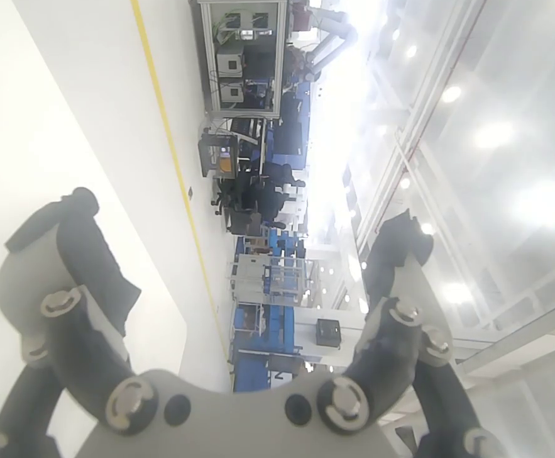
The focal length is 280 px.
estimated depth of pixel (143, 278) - 0.57 m
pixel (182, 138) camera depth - 2.52 m
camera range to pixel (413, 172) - 6.88 m
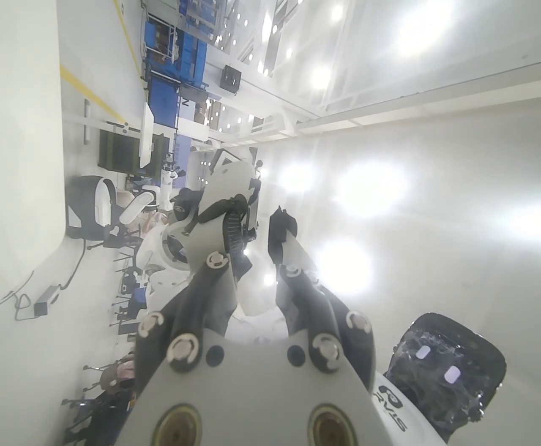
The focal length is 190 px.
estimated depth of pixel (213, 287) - 0.08 m
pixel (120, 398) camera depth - 2.66 m
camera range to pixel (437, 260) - 3.50 m
